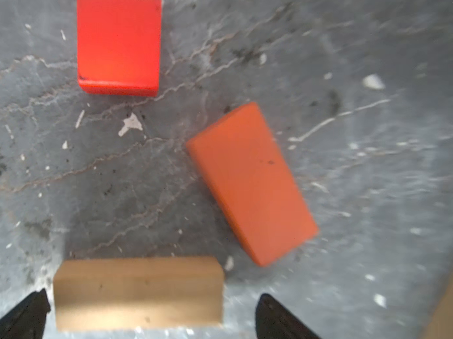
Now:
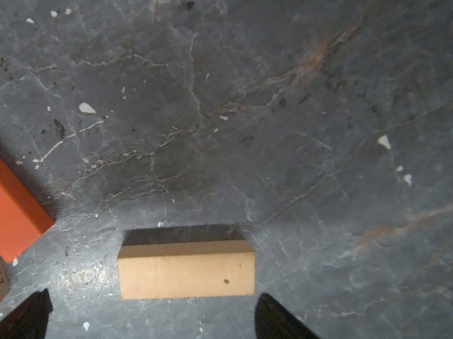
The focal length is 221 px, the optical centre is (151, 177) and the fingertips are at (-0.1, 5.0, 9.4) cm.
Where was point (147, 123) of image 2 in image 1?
[438, 109]
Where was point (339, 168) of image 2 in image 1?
out of view
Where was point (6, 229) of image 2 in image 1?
[273, 224]
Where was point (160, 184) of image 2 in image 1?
[430, 184]
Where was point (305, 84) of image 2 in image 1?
out of view
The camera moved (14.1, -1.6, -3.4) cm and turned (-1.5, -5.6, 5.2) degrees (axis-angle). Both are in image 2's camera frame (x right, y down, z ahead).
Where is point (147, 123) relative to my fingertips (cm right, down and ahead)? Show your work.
Same point in image 1: (438, 109)
Lens distortion: small
Without the rotation = (438, 109) rotated by (1.5, 5.6, -5.2) degrees = (499, 61)
Disparity in x = 499 − 147 = 352 px
Pixels from centre = 499 − 151 = 348 px
Depth = (focal length × move right − pixels from centre × move ahead) / disparity = (221 × 14.1 − 348 × (-3.4)) / 352 = (3116.1 − (-1183.2)) / 352 = 4299.3 / 352 = 12.2 cm
Right of the camera ≈ -0.2 cm
Down from the camera ≈ -2.8 cm
From the fingertips = (right, down, depth) − fingertips = (-0.2, -2.8, 12.2) − (-0.1, 5.0, 9.4) = (-0.1, -7.8, 2.8) cm
Between the fingers? no
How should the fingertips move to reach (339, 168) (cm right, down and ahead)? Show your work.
Same point in image 1: out of view, so can't triangulate
Depth by eye ≈ 12.1 cm
Right of the camera = (x − centre x) × depth / focal length = (339 − 151) × 12.1 / 221 = 10.3 cm
Down from the camera = (y − centre y) × depth / focal length = (168 − 177) × 12.1 / 221 = -0.5 cm
From the fingertips = (right, down, depth) − fingertips = (10.3, -0.5, 12.1) − (-0.1, 5.0, 9.4) = (10.4, -5.5, 2.7) cm
Between the fingers? no
